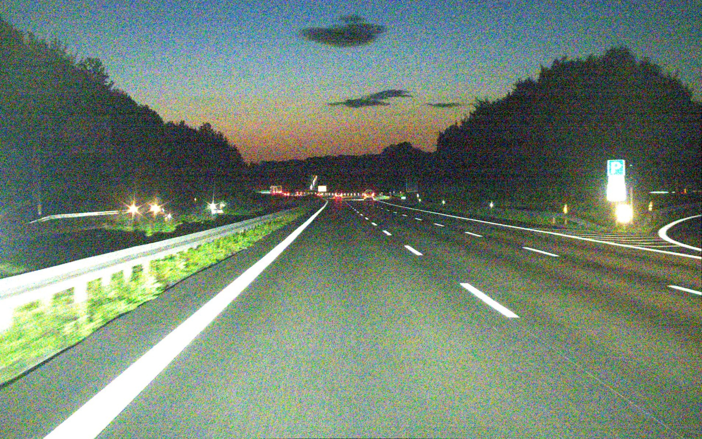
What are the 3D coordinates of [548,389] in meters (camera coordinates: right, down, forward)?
(1.61, 1.40, 10.09)

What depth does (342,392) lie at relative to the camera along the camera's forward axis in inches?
387

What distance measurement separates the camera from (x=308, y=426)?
8.34m

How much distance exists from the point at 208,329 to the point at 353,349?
2452mm

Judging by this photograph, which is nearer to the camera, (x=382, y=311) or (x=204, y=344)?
(x=204, y=344)

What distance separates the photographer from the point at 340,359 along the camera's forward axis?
11657 millimetres

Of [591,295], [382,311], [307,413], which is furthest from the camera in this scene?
[591,295]

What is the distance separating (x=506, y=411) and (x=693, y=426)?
1.31m

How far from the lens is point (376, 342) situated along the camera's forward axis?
13086 millimetres

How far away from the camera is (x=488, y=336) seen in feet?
46.0

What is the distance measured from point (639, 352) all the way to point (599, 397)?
296 cm

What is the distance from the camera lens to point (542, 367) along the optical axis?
11.3 m

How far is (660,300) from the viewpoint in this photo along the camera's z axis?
1909 cm

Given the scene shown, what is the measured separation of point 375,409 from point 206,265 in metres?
17.4

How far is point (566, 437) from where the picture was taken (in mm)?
8029

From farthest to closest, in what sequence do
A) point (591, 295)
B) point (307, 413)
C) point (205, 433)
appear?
point (591, 295) → point (307, 413) → point (205, 433)

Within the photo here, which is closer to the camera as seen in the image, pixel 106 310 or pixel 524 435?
pixel 524 435

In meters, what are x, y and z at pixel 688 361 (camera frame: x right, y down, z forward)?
(3.25, 1.39, 11.98)

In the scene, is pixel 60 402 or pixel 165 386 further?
pixel 165 386

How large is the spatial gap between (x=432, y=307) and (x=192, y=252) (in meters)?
12.2

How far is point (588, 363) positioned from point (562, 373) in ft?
2.12

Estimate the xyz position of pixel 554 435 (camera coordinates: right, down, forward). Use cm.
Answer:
(135, 143, 817)

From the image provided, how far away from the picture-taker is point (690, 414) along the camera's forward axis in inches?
349
